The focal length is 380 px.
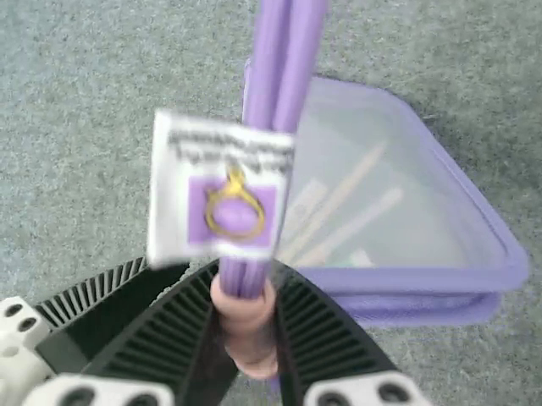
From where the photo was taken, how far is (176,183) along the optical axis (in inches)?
3.15

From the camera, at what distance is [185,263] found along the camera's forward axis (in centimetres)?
17.7

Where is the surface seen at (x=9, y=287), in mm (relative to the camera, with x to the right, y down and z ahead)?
(-267, 83, 377)

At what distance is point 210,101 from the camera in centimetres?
36.4

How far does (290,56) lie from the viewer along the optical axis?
0.078 metres

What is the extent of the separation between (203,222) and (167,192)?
0.033 feet

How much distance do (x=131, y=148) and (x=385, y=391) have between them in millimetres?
356

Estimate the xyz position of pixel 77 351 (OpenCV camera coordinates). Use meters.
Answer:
(-0.071, 0.052, 0.134)

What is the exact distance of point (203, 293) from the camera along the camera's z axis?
0.102 m

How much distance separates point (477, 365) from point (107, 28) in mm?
467

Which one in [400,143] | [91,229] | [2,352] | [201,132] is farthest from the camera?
[91,229]

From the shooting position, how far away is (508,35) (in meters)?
0.310

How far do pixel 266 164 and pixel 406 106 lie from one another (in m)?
0.259

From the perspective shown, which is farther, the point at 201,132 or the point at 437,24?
the point at 437,24

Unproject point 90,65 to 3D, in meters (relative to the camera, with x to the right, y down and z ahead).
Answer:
(-0.202, -0.147, 0.408)

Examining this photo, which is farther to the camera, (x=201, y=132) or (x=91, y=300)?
(x=91, y=300)

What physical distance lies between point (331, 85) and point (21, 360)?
28.9 centimetres

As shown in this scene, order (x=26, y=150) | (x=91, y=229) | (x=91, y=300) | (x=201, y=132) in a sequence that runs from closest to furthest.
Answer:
(x=201, y=132), (x=91, y=300), (x=91, y=229), (x=26, y=150)

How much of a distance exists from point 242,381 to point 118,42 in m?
0.357

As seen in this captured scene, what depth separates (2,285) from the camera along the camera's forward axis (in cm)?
38.0

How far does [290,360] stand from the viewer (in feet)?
0.281

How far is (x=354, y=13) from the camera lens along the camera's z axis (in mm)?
347

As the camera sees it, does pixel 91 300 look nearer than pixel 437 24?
Yes
